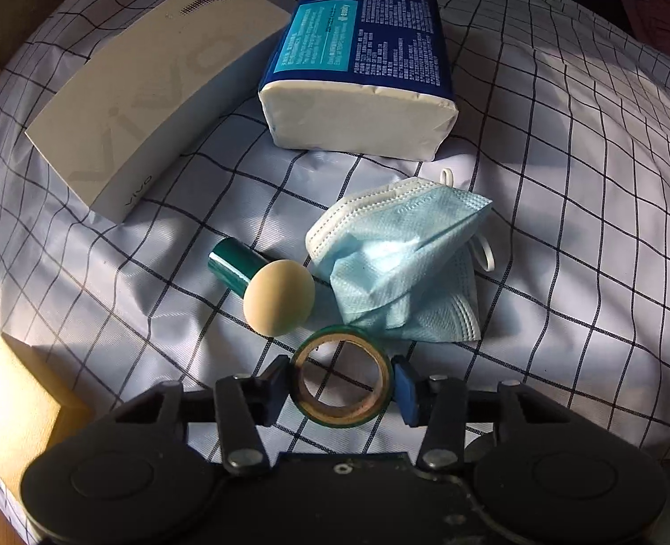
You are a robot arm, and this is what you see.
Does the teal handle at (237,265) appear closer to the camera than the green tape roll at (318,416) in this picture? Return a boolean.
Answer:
false
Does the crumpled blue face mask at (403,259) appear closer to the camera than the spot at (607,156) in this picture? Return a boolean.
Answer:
true
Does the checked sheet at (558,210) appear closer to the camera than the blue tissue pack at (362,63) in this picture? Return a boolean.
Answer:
false
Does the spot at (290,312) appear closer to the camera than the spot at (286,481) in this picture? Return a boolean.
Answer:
false
